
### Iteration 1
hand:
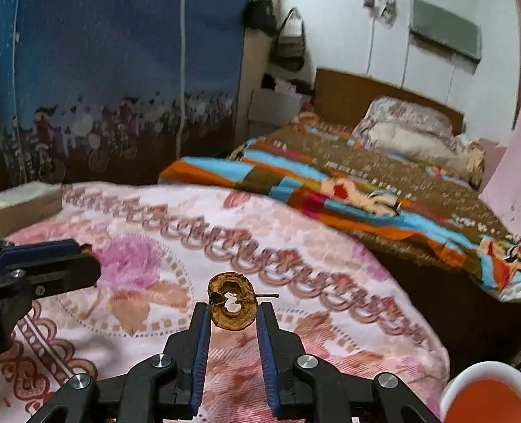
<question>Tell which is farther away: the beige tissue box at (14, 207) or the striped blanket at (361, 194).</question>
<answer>the striped blanket</answer>

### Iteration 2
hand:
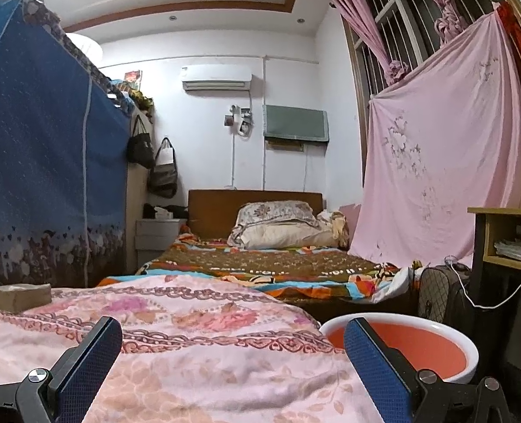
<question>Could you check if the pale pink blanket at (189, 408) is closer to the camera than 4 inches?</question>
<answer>no</answer>
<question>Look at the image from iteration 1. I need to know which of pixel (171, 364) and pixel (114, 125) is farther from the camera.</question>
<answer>pixel (114, 125)</answer>
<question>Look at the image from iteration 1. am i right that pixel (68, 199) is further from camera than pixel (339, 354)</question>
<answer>yes</answer>
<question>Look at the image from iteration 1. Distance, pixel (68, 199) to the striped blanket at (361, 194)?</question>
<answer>30.1 inches</answer>
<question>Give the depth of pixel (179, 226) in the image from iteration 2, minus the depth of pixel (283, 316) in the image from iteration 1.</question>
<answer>85.0 inches</answer>
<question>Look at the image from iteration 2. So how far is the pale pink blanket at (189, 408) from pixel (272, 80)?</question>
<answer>129.3 inches</answer>
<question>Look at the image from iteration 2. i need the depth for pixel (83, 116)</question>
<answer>46.9 inches</answer>
